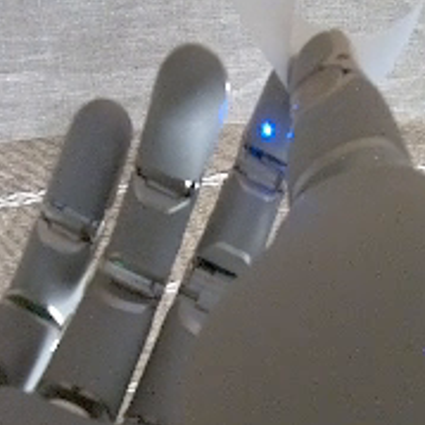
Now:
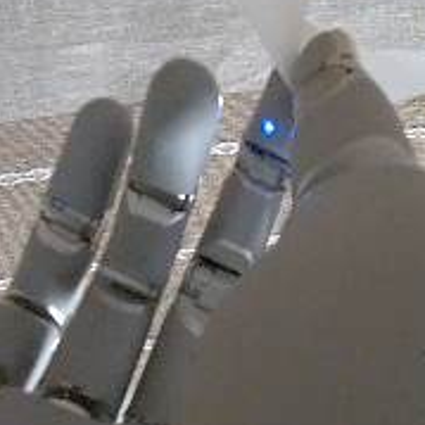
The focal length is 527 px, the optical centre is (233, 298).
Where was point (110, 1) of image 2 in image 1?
[38, 28]
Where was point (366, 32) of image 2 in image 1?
hidden
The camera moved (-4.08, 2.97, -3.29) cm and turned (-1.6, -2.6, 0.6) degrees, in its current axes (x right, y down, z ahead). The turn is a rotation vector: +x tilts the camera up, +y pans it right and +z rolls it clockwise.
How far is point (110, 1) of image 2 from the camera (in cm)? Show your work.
In image 1: (38, 28)
Lens distortion: small, but non-square pixels can throw off triangulation
Estimated depth ≈ 53.9 cm
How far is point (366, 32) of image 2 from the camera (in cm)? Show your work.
In image 1: hidden, so can't triangulate
Estimated depth ≈ 60.1 cm
